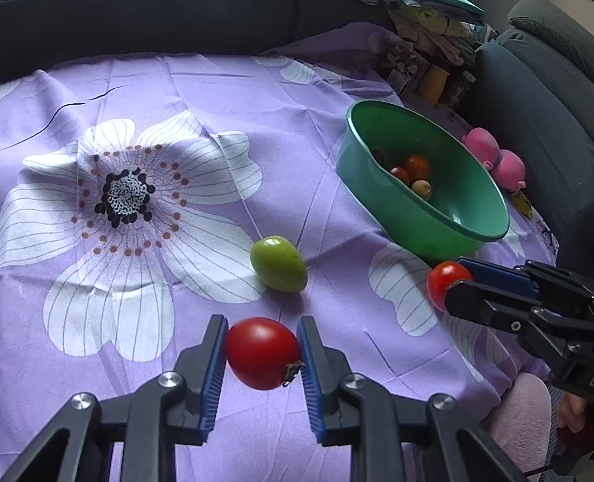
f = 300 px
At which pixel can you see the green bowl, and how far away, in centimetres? (x=367, y=176), 23.5 centimeters
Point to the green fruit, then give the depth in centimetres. (x=278, y=264), 19.6 centimeters
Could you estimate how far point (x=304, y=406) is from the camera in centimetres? Roughly 15.7 centimeters from the viewpoint.
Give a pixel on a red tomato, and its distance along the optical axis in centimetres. (x=263, y=352), 9.7 centimeters
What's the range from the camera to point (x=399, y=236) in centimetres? Somewhere near 24.0 centimeters.
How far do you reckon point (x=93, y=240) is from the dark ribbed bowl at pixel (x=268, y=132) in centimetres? I can't answer that: there isn't a dark ribbed bowl in the photo.
